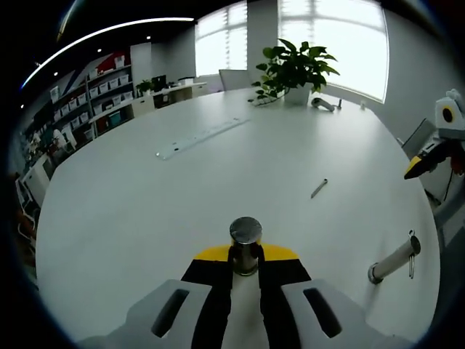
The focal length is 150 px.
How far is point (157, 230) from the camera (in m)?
0.155
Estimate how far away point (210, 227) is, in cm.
16.3
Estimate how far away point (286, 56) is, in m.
0.566
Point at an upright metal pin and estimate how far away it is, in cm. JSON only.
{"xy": [245, 235], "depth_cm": 9.0}
